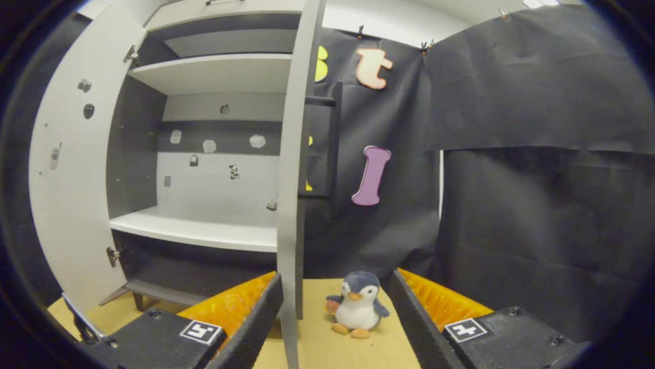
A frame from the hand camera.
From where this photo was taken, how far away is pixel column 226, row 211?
64.9cm
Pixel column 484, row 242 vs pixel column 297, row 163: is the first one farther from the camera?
Yes
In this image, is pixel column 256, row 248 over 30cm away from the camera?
Yes
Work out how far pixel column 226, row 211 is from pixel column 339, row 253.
56.4cm
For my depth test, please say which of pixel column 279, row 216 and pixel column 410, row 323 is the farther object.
Pixel column 279, row 216
